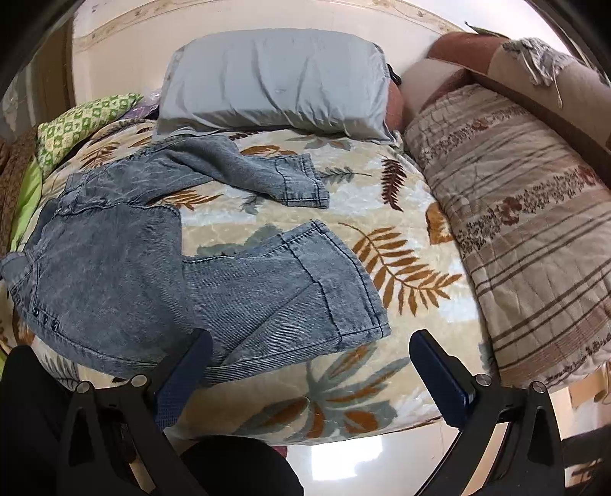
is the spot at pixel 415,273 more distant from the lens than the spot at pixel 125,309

yes

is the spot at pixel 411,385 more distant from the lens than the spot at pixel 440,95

no

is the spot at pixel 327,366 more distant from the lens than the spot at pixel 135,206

no

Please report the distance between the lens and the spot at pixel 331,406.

~0.182 meters

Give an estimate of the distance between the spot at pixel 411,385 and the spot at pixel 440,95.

~0.747 meters

